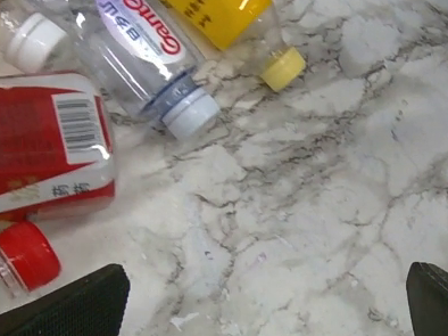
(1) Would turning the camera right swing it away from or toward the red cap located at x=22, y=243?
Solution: Away from
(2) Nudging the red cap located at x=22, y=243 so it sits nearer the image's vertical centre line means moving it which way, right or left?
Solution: Right
